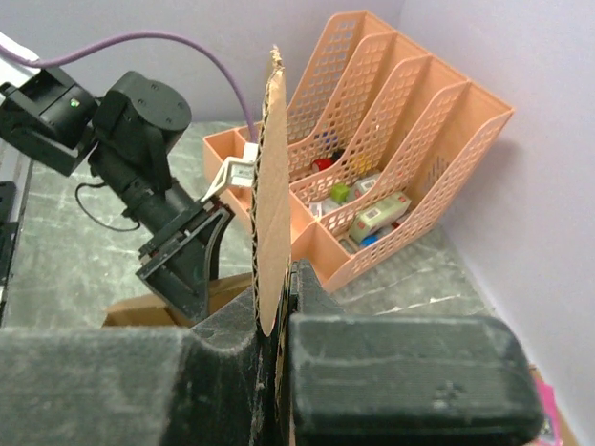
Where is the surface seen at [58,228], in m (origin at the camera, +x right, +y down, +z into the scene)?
(-0.371, 0.009, 0.589)

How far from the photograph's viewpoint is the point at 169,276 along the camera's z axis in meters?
0.353

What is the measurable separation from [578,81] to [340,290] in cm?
43.5

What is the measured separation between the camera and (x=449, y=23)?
0.666 meters

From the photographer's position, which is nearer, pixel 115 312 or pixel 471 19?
pixel 115 312

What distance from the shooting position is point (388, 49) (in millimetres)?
642

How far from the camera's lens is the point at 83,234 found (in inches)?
23.23

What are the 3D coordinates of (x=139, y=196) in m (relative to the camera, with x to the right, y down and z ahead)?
(-0.155, -0.026, 0.373)

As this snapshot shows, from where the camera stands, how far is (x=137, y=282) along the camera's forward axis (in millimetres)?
553

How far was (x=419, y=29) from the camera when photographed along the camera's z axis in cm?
74.5

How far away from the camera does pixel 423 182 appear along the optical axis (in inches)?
27.33

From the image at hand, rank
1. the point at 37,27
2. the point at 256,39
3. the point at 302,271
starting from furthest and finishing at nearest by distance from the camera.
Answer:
the point at 256,39 → the point at 37,27 → the point at 302,271

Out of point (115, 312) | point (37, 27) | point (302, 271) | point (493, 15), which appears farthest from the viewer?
point (37, 27)

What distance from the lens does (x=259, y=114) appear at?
2.889ft

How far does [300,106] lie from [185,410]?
0.737 meters

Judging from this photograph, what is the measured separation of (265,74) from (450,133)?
414mm

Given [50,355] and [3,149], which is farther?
[3,149]

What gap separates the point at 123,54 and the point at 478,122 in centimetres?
63.8

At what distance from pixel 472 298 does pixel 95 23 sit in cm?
80.6

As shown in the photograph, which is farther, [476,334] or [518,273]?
[518,273]

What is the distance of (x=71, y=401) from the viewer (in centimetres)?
3.0

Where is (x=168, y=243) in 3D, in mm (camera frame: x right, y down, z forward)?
(-120, 19, 354)

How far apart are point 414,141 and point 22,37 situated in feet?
2.219
